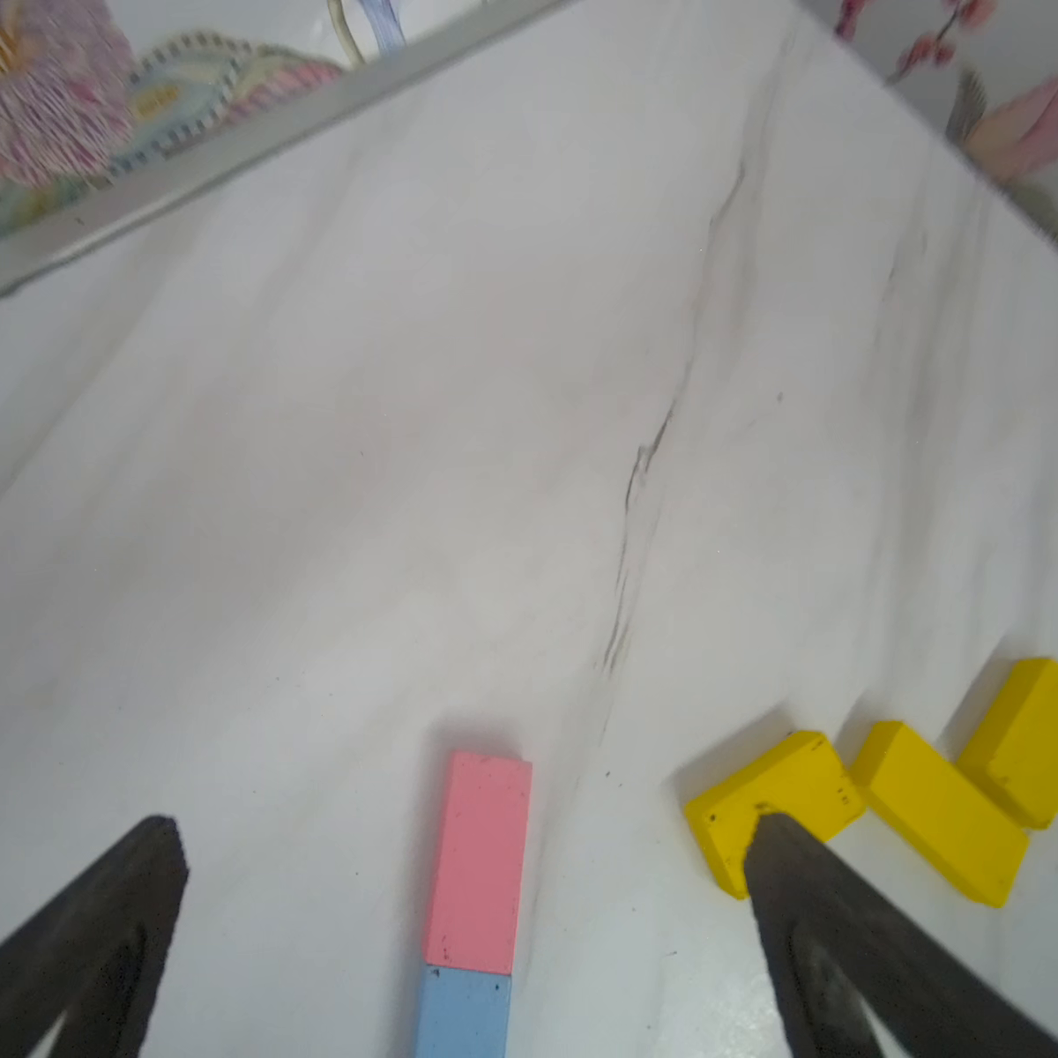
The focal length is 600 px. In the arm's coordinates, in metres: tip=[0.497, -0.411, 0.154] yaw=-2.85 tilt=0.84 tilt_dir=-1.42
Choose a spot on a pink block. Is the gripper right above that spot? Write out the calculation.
Pink block: pixel (478, 862)
Where the gripper would land: (417, 798)
Gap right in the image ≈ 0.020 m
Gap up in the image ≈ -0.018 m
Image right, in the arm's axes = (cos(yaw), sin(yaw)) = (cos(-2.85), sin(-2.85)) = (-0.958, -0.287)
Image up, in the arm's axes = (-sin(yaw), cos(yaw)) = (0.287, -0.958)
Move = gap right × image right + gap up × image up = 0.020 × (-0.958, -0.287) + (-0.018) × (0.287, -0.958) = (-0.024, 0.012) m
Target = tip + move = (0.497, -0.411) + (-0.024, 0.012) = (0.473, -0.399) m
Distance to move = √((-0.024)² + 0.012²) = 0.027 m
Lined up (within 0.02 m)? 0.027 ≥ 0.02, so no
